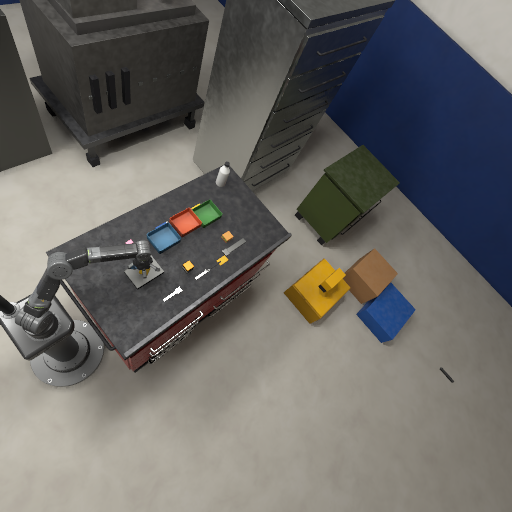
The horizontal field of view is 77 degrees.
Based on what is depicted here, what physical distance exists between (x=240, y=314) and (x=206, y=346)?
0.42 metres

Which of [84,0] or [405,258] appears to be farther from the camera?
[405,258]

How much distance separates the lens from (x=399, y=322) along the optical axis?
10.760ft

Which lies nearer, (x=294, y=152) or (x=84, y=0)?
(x=84, y=0)

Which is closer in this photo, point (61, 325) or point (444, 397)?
point (61, 325)

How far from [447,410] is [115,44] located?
4.35m

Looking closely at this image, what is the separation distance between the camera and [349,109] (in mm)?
4343

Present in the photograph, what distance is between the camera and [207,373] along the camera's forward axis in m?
2.67

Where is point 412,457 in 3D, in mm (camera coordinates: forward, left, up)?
(2925, -1419, -1828)

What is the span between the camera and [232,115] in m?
2.69

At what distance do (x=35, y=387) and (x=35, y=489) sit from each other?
0.62 meters

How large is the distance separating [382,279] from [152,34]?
9.751 feet

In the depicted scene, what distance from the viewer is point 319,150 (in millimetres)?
4254

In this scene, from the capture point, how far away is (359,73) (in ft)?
13.14

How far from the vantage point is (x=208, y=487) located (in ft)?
7.72

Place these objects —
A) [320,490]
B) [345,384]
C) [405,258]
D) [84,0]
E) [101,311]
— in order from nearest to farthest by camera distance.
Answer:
1. [101,311]
2. [84,0]
3. [320,490]
4. [345,384]
5. [405,258]

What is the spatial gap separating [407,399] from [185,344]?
87.33 inches

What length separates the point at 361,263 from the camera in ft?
10.87

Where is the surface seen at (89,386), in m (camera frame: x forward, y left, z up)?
(2.382, 1.230, -0.964)

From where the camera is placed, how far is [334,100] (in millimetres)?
4431

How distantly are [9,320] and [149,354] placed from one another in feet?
2.71

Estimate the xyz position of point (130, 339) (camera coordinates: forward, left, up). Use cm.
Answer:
(172.3, 67.1, -44.6)

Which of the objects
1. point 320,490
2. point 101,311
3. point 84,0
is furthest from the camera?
point 320,490
